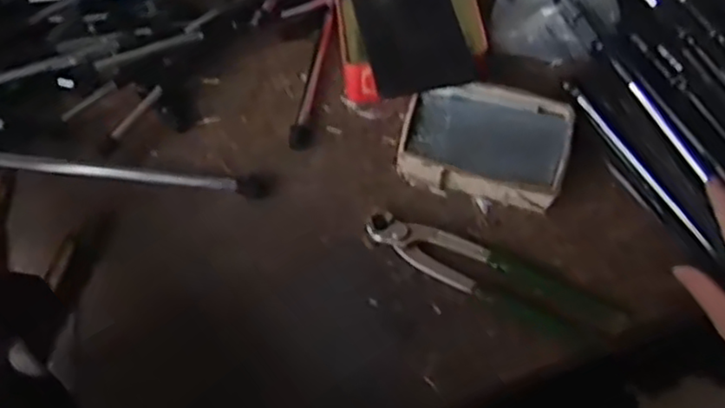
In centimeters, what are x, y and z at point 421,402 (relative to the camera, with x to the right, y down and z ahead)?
(4.2, 14.2, 48.1)

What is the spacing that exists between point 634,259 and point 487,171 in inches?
5.09

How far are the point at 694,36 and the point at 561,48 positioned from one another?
0.101m

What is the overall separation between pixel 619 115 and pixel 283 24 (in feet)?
0.995

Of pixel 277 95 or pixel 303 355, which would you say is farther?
pixel 277 95

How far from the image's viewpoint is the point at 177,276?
1.665 feet

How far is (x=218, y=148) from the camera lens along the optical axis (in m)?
0.563

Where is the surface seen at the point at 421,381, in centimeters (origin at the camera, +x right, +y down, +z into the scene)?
(4.2, 12.8, 48.3)

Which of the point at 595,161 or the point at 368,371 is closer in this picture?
the point at 368,371

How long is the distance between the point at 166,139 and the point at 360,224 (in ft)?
0.597

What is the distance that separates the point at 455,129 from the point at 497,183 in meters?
0.057

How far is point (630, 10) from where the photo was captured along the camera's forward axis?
570mm

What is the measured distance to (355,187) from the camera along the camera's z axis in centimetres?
54.8

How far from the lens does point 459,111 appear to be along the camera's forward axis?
539 millimetres

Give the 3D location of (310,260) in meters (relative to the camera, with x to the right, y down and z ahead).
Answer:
(-0.041, 0.044, 0.518)

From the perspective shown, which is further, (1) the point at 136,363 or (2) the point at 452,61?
(2) the point at 452,61

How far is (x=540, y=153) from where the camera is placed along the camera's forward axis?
1.756 feet

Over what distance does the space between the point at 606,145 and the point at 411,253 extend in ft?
0.612

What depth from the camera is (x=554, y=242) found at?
52.2cm

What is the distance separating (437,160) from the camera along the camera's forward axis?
20.54 inches

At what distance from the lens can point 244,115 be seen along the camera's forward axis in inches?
22.79
